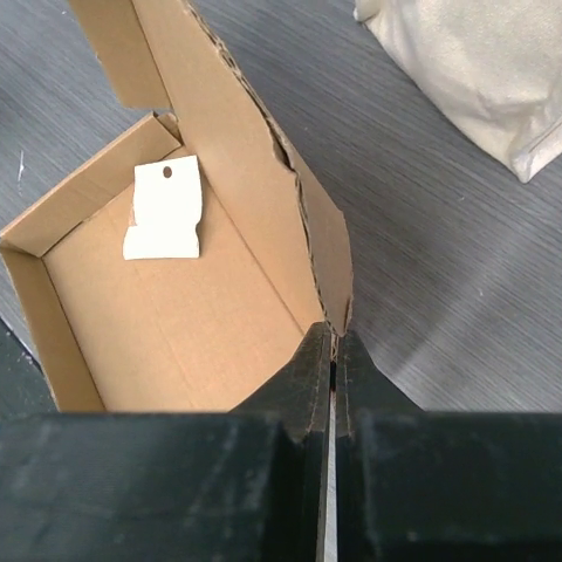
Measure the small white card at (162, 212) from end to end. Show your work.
Actual size ≈ 6.3 cm
Endpoints: (162, 162), (162, 258)
Apparent size = 258 - 162 = 96 px
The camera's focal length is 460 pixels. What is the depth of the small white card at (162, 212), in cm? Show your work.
Depth = focal length · actual size / apparent size = 460 · 6.3 / 96 = 30.2 cm
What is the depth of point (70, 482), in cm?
3.1
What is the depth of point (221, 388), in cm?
27.0
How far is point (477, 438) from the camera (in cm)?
3.4
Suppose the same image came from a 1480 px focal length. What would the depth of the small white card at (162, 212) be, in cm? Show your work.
Depth = focal length · actual size / apparent size = 1480 · 6.3 / 96 = 97.1 cm
